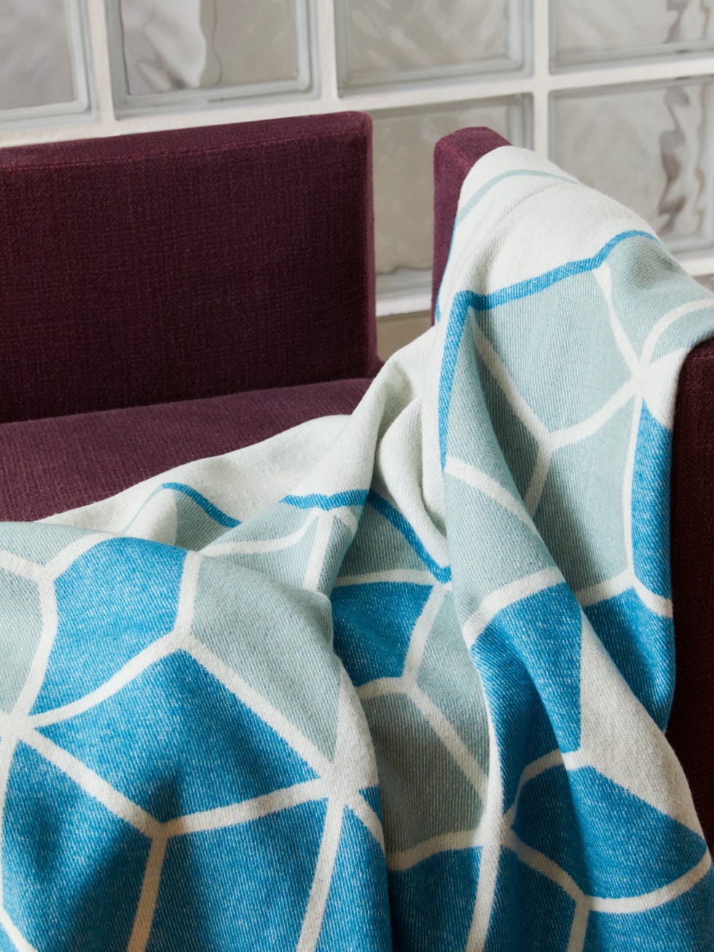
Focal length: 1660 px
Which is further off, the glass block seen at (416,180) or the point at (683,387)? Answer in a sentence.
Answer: The glass block seen at (416,180) is further.
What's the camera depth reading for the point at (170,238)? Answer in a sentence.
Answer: It's about 117.0 cm away.
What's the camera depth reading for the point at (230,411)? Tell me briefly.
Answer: 114.5 cm or so.
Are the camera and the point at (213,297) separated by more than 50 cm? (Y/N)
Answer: Y.
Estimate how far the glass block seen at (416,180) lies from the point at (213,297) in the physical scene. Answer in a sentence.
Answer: It's about 42.6 cm.
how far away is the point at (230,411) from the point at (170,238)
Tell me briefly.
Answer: Looks like 13.3 cm.
